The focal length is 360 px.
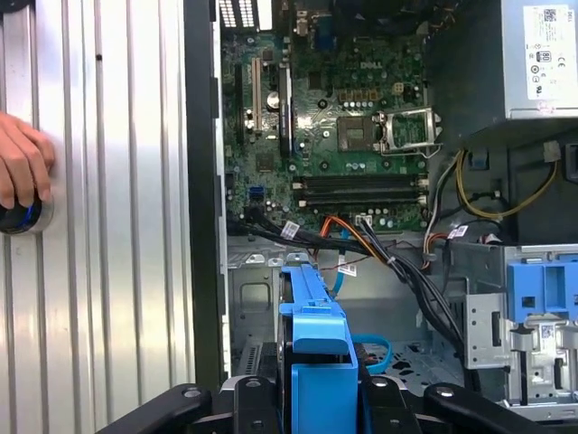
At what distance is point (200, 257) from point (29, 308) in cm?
31.7

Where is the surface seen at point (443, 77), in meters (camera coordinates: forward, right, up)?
(0.400, 0.176, 0.163)

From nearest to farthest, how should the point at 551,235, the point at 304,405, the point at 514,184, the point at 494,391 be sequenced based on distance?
the point at 304,405
the point at 494,391
the point at 551,235
the point at 514,184

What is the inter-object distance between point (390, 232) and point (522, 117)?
0.632 ft

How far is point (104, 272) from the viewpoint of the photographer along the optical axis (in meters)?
0.446

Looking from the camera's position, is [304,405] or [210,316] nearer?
[304,405]

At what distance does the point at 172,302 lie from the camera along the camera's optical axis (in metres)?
0.447

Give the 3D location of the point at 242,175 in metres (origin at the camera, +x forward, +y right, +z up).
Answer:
(0.431, -0.054, 0.056)

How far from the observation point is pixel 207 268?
273 millimetres

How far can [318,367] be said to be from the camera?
0.118m

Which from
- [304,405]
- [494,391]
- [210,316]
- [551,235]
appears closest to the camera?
[304,405]

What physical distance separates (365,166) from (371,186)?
0.087 ft

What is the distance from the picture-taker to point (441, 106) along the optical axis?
1.340ft

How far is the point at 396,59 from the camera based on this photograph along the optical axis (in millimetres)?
434

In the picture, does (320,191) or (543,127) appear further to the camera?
(320,191)

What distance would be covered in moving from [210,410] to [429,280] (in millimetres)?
306

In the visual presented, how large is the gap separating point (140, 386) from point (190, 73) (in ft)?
1.247

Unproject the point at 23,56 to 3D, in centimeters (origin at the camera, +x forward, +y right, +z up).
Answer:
(44.9, -33.5, 21.0)

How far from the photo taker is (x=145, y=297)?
44.7cm

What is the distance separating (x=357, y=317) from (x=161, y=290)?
0.249 m

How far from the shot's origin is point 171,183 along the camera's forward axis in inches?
17.72

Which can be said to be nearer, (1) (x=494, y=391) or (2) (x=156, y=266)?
(1) (x=494, y=391)

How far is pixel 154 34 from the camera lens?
453 mm
